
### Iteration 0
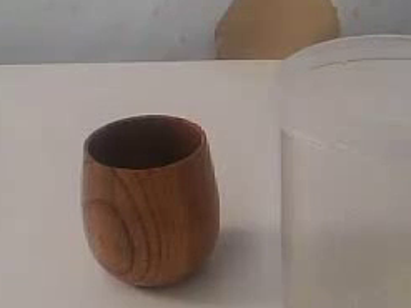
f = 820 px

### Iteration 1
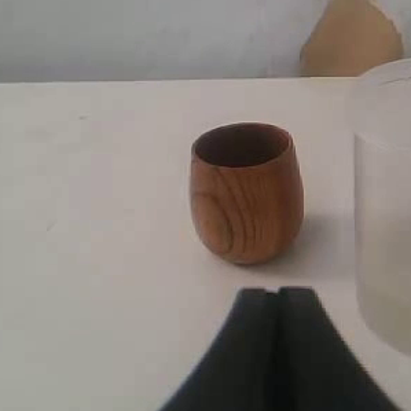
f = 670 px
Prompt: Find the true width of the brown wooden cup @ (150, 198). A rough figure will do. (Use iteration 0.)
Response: A gripper closing on the brown wooden cup @ (150, 198) needs an opening of about 0.07m.

